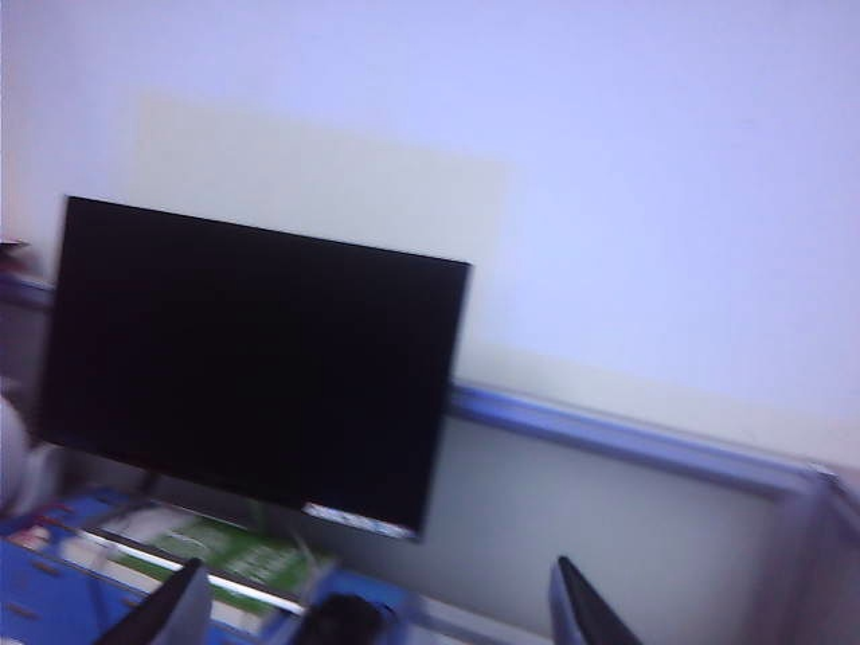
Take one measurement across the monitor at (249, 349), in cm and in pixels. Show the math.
Physical size ~ 31.5 cm
Opposite edges: (226, 490), (269, 230)
Size in pixels = sqrt((269 - 226)**2 + (490 - 230)**2) = 264 px
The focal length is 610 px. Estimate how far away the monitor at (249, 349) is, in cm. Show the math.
Depth = focal length * physical size / size in pixels = 610 * 31.5 / 264 = 72.8 cm
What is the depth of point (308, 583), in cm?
71.3
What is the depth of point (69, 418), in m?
0.787
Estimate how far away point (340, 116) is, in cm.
81.8
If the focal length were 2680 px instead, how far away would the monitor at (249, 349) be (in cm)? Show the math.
Depth = focal length * physical size / size in pixels = 2680 * 31.5 / 264 = 319.8 cm
